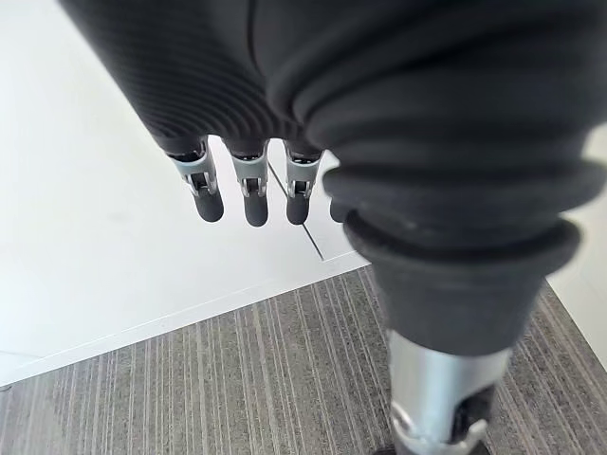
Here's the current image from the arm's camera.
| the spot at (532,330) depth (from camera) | 48 cm |
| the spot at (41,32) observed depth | 22 cm |
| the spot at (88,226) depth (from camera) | 39 cm |
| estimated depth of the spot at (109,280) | 48 cm |
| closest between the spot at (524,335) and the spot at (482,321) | the spot at (482,321) |
